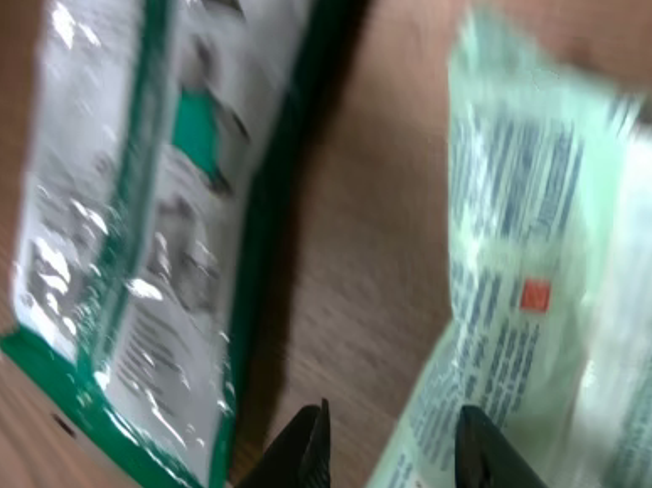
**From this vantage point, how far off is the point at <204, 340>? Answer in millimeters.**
I'd estimate 179 mm.

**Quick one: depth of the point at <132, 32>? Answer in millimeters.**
It's roughly 192 mm from the lens.

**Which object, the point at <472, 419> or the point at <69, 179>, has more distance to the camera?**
That would be the point at <69, 179>.

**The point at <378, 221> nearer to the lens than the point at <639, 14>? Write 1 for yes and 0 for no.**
0

